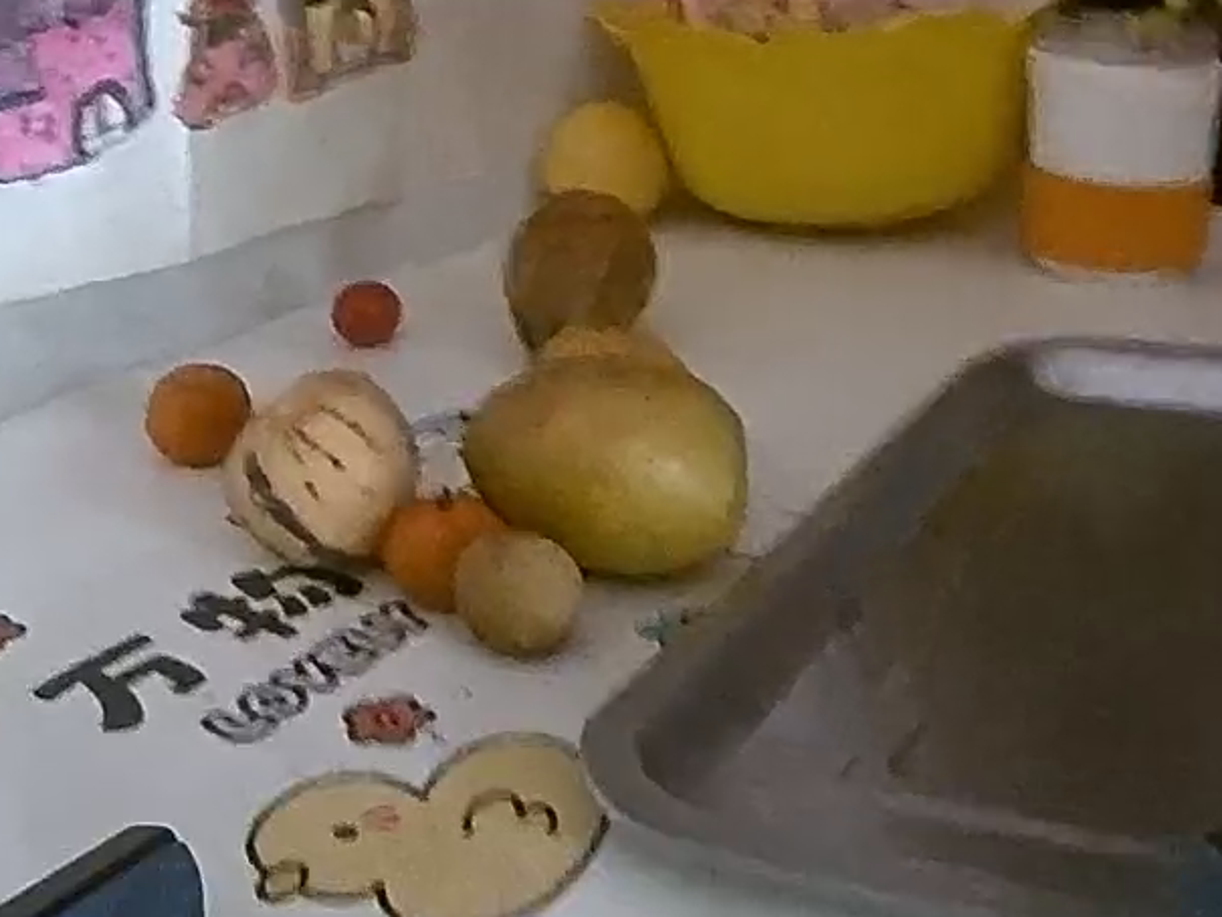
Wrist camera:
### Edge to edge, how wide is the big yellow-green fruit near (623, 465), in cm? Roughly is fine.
7 cm.

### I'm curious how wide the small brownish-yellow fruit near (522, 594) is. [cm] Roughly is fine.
3 cm.

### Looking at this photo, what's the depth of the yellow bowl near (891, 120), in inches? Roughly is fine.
24 in.

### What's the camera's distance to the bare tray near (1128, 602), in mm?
351 mm.

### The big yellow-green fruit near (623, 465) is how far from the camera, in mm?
342 mm.

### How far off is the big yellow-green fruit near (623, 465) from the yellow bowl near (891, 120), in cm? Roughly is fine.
32 cm.

